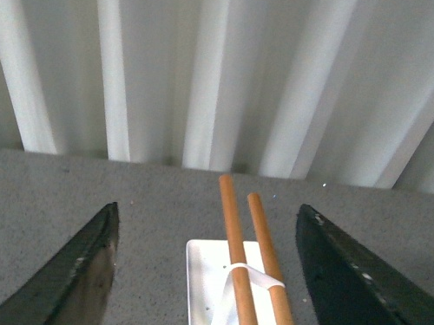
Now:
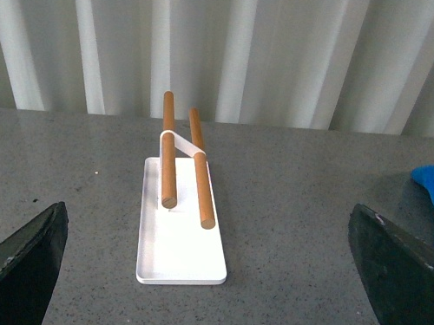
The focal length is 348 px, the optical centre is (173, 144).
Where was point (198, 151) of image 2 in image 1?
[275, 283]
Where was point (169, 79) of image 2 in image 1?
[212, 129]
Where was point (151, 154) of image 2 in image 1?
[192, 232]
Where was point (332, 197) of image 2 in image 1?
hidden
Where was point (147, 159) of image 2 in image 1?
[188, 242]
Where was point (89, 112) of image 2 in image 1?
[111, 157]
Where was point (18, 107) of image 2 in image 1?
[26, 149]
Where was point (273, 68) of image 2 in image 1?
[339, 119]
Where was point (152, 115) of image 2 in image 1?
[186, 165]
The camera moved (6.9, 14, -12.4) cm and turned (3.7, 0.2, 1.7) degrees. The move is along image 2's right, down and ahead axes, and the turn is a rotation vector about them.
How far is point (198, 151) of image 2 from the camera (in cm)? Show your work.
In image 1: (275, 283)
Lens distortion: small
Without the rotation = (275, 283) rotated by (-3.7, -0.2, -1.7) degrees = (281, 306)
Parallax in y = 306 - 151 = 155 px
Pixels from centre = 306 - 144 = 162 px
Depth = (focal length * move down - pixels from centre * move ahead) / parallax = (348 * 14 - 162 * (-12.4)) / 155 = (4872 - (-2008.8)) / 155 = 6880.8 / 155 = 44.4 cm
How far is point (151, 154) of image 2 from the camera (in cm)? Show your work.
In image 1: (192, 232)
Lens distortion: small
Without the rotation = (192, 232) rotated by (-3.7, -0.2, -1.7) degrees = (194, 256)
Parallax in y = 256 - 154 = 102 px
Pixels from centre = 256 - 144 = 112 px
Depth = (focal length * move down - pixels from centre * move ahead) / parallax = (348 * 14 - 112 * (-12.4)) / 102 = (4872 - (-1388.8)) / 102 = 6260.8 / 102 = 61.4 cm
